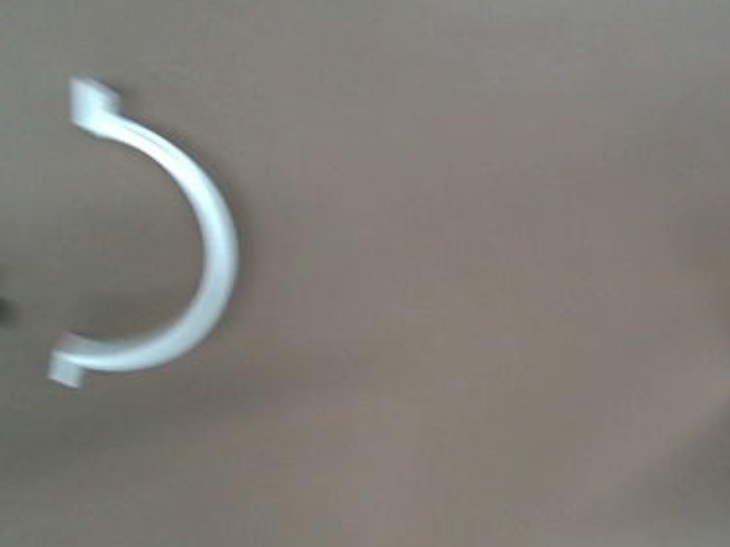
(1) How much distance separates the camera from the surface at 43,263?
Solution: 52.0 cm
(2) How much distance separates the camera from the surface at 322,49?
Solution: 48.1 cm
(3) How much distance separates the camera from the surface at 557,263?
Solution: 52.6 cm
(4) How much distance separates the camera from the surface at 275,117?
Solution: 49.3 cm
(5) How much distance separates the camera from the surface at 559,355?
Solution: 54.9 cm
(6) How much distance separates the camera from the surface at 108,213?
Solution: 51.1 cm
